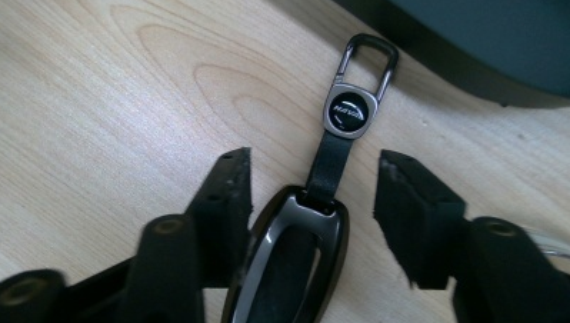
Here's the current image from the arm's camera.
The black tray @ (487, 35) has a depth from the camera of 0.12 metres.
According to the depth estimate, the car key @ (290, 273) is 0.12 metres from the camera.
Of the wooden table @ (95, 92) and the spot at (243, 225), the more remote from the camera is the wooden table @ (95, 92).
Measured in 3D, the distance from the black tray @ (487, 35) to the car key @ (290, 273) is 0.13 metres.
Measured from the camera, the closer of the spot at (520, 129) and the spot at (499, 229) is the spot at (499, 229).
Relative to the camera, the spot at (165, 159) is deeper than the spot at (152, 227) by 0.07 metres.
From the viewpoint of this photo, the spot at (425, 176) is 0.08 metres away.
